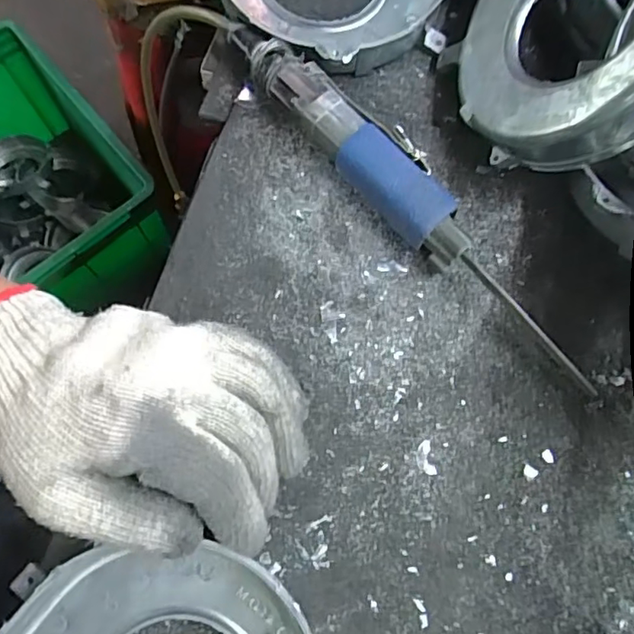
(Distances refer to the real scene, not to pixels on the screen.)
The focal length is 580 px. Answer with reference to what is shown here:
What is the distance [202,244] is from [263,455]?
0.132 meters

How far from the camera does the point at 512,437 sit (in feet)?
1.034

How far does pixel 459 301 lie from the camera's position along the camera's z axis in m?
0.333

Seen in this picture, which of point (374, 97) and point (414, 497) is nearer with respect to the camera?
point (414, 497)

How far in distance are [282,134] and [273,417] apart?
18.0 cm

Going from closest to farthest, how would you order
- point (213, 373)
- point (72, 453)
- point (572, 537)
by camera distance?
point (72, 453) → point (213, 373) → point (572, 537)

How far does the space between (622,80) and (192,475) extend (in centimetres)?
26.4

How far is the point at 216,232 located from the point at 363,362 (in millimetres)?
115

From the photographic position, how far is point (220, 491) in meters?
0.247

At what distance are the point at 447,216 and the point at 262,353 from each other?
0.125 metres

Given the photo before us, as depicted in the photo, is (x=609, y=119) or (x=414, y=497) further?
(x=414, y=497)

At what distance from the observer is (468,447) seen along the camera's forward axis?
31.3cm

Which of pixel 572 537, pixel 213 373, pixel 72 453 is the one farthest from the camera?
pixel 572 537

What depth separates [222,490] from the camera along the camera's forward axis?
24.7cm

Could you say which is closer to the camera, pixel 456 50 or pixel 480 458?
pixel 480 458

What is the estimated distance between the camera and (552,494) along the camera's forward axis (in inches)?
12.10

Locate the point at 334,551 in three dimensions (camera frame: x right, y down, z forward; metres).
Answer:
(0.009, 0.122, 0.299)

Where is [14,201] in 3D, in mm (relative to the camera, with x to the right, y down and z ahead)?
(-546, -209, 1040)

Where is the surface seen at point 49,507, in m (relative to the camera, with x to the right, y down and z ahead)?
(-0.113, 0.080, 0.243)

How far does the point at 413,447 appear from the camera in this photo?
312mm

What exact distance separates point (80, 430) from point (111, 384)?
0.073 feet

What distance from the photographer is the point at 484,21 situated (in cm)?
35.5

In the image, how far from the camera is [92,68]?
1.160 meters
